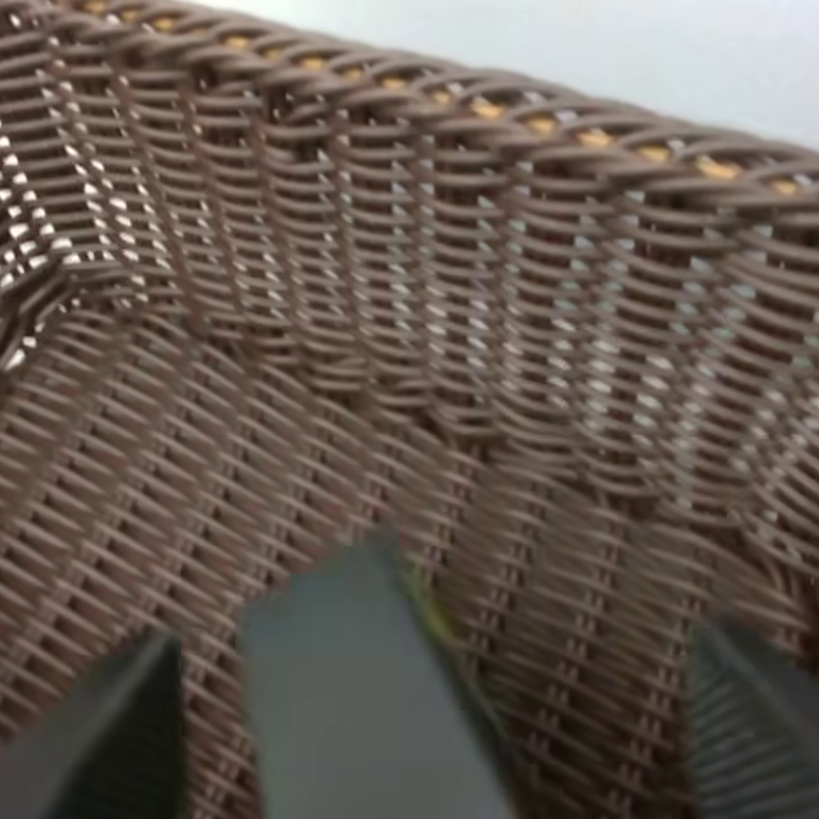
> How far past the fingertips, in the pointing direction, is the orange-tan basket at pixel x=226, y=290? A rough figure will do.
18 centimeters
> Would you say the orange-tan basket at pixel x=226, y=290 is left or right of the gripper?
Left
